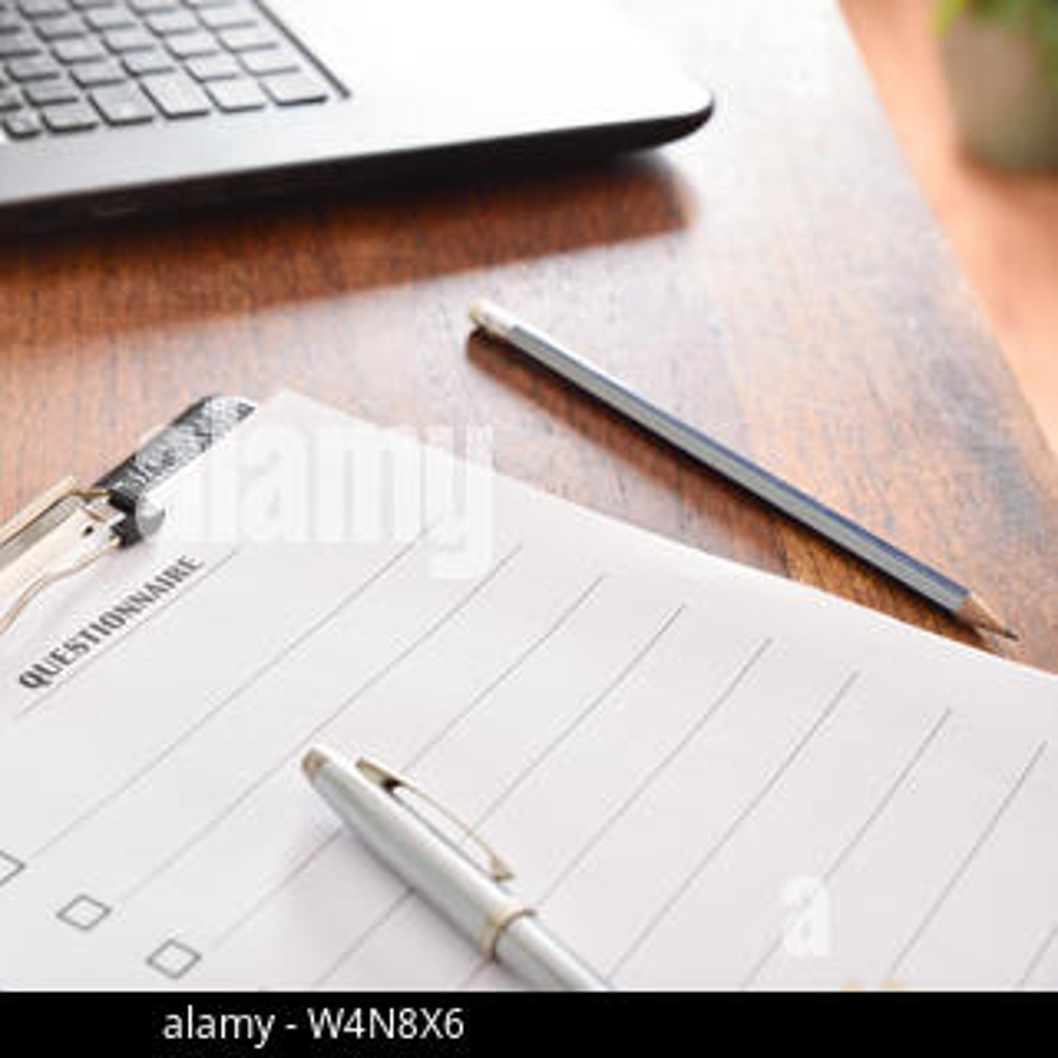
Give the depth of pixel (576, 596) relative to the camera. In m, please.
0.617 m
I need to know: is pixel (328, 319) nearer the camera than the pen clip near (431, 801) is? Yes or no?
no
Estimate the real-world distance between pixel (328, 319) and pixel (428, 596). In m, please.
0.140 m
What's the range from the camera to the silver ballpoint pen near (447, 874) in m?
0.534 m
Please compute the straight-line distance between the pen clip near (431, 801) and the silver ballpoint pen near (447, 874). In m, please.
0.024 m
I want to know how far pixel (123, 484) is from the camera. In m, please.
0.646 m
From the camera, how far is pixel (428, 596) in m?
0.618 m
